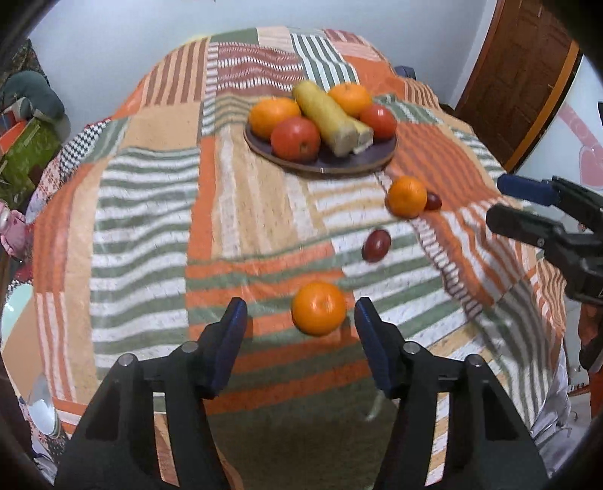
> Which sits closer to the camera, the patchwork striped cloth at column 170, row 222 or the dark round plate at column 380, row 153, in this frame? Answer in a sentence.
Of the patchwork striped cloth at column 170, row 222 and the dark round plate at column 380, row 153, the camera is closer to the patchwork striped cloth.
> Does the small orange at column 319, row 308 have a width larger than 0.08 metres? (yes/no)
No.
> Camera distance of the tomato at column 296, row 137? Answer in a sentence.
The estimated depth of the tomato at column 296, row 137 from the camera is 0.202 metres.
